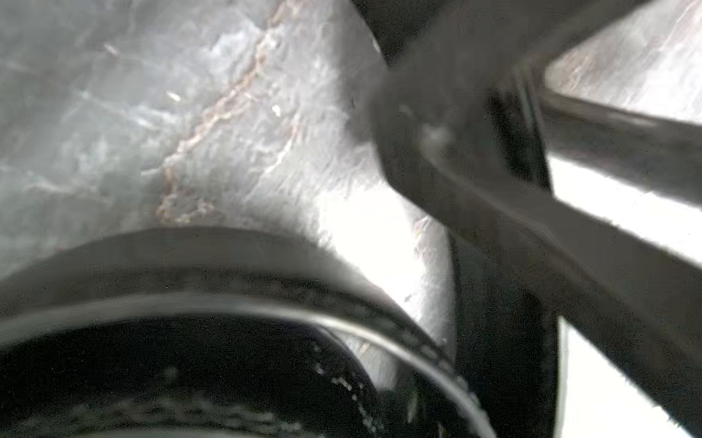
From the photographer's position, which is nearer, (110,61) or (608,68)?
(110,61)

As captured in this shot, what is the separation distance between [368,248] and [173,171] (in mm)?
40

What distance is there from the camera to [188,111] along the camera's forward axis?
2.77 inches

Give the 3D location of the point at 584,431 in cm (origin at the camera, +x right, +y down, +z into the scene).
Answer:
(7.9, 6.7, 11.4)

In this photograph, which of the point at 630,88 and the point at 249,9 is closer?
the point at 249,9

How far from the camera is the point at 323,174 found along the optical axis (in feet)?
0.256

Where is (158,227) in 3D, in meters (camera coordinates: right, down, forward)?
(-0.035, 0.002, 0.072)

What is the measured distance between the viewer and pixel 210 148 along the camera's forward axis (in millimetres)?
72

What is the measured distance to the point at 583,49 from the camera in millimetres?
89

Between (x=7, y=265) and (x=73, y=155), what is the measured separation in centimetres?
2.1

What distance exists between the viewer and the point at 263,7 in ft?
0.233

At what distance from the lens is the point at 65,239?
69mm

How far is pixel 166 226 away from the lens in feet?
0.236

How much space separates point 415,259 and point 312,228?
0.083 feet

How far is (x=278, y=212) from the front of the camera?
0.077 meters

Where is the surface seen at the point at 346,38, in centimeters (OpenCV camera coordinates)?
(0.0, -3.3, 7.5)

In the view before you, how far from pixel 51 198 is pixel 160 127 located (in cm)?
2.1

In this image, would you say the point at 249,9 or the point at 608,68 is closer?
the point at 249,9

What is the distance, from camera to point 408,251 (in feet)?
0.281

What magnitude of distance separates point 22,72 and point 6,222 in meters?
0.023
